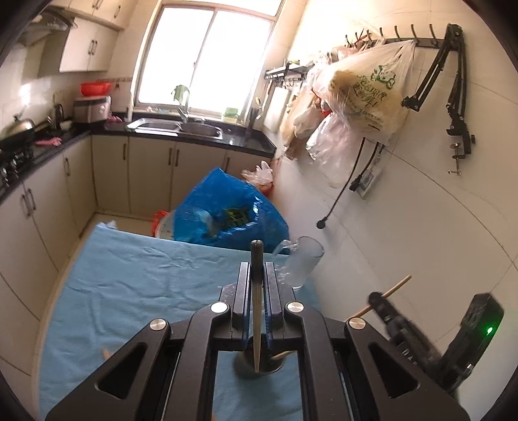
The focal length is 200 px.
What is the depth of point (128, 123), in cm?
124.4
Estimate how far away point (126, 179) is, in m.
1.30
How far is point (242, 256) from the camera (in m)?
0.60
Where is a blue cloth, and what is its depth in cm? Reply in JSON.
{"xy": [126, 279], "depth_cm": 40.3}
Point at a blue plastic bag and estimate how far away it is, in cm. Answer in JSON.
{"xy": [198, 217], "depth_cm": 76.9}
